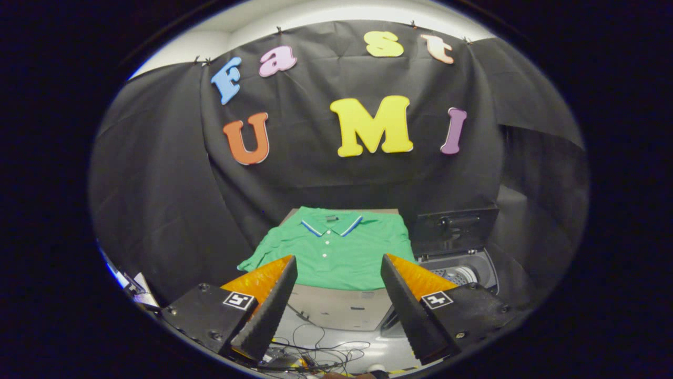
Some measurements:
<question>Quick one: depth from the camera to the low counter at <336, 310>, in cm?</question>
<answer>25.7 cm</answer>
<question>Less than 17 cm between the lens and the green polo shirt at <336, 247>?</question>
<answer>nope</answer>
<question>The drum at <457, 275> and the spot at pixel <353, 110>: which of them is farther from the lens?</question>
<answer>the spot at pixel <353, 110></answer>
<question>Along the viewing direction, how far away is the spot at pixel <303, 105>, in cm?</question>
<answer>68.0 cm</answer>
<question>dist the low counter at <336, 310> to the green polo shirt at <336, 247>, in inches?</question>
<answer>6.8 in</answer>
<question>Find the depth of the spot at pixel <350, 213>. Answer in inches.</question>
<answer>19.5 in</answer>
